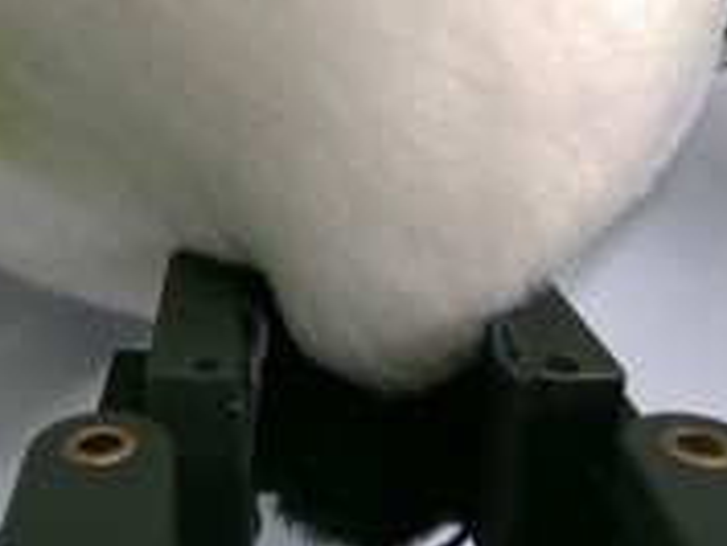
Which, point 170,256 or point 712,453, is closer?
point 712,453

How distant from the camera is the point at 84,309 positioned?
0.150m

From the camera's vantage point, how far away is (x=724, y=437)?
0.246 feet

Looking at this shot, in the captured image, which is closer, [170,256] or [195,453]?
[195,453]

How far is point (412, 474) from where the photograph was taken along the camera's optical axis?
3.60 inches

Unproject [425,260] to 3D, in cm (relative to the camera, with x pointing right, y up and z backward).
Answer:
(0.6, 0.1, -8.6)

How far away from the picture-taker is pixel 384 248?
0.279 ft

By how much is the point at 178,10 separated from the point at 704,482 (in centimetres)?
6.6

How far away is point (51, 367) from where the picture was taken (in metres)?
0.142

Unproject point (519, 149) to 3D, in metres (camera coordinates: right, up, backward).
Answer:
(0.014, 0.011, -0.084)

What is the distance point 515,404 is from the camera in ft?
0.260

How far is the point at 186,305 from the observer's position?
86 millimetres

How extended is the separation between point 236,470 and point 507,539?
0.026 m

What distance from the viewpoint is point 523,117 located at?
83mm

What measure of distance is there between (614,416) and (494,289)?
0.69 inches

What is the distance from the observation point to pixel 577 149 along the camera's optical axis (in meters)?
0.087

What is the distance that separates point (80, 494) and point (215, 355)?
0.019 m

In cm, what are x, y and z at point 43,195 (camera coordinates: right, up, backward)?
(-3.6, 0.9, -9.7)

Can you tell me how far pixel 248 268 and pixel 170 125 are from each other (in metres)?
0.018
